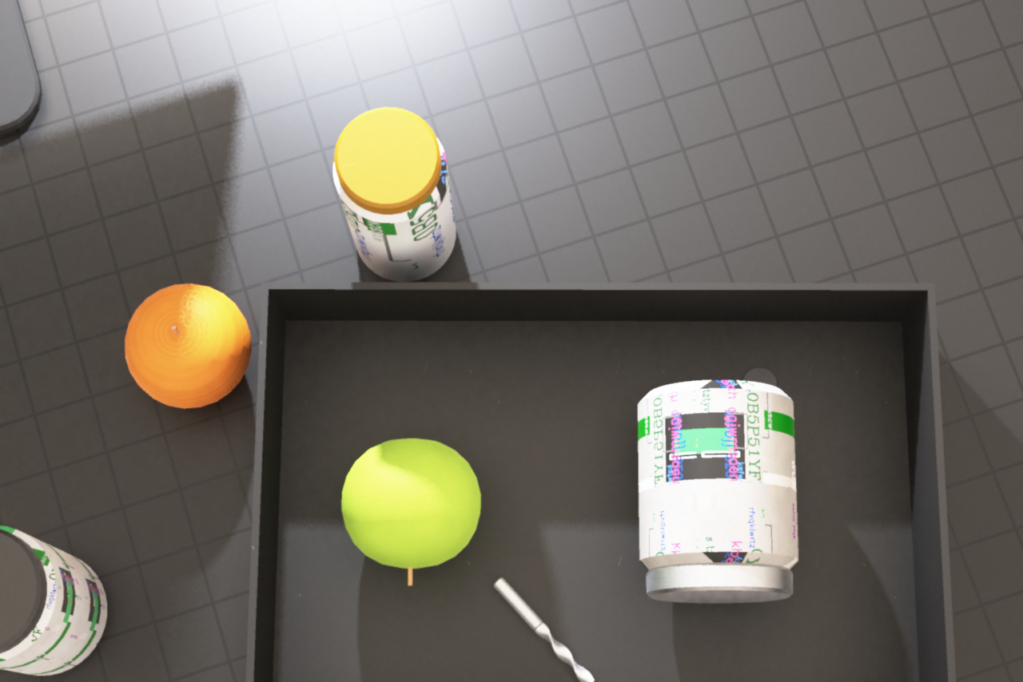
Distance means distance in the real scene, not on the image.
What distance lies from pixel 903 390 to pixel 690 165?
0.620ft

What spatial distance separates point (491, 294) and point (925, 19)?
0.342m

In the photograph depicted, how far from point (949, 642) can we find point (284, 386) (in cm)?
41.0

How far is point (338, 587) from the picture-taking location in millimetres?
1034

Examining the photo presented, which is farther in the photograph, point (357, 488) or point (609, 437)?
point (609, 437)

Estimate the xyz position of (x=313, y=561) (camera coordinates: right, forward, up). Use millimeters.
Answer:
(-116, 1038, -129)

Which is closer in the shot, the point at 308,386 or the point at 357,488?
the point at 357,488

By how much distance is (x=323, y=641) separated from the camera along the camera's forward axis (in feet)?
3.369

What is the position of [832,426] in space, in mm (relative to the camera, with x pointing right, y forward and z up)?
(191, 1054, -51)

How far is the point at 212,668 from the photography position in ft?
3.369

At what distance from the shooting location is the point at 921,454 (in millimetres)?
1012

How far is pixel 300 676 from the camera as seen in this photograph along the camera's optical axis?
1.022 m

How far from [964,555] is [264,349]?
0.424 m

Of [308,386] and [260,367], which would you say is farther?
[308,386]

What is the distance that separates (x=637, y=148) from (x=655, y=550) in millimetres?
268

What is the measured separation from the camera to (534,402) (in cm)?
105.9

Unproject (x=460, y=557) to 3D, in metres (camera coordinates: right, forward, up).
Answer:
(-0.030, 1.038, -0.127)

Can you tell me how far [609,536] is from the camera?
1.040 meters

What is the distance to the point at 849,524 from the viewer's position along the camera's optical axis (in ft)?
3.411

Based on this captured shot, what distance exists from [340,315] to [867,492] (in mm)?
330

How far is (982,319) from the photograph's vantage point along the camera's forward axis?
1.071 meters
